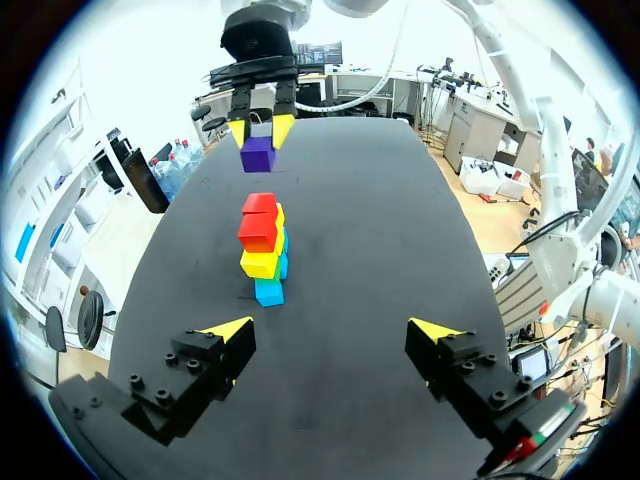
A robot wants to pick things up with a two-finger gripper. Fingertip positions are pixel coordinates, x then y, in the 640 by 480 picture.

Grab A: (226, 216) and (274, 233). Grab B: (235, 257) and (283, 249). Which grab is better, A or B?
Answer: B

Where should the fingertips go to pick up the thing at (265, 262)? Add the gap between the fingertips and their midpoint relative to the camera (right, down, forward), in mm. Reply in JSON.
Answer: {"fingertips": [[234, 239], [297, 239]], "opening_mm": 78, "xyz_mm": [-73, -6, 225]}

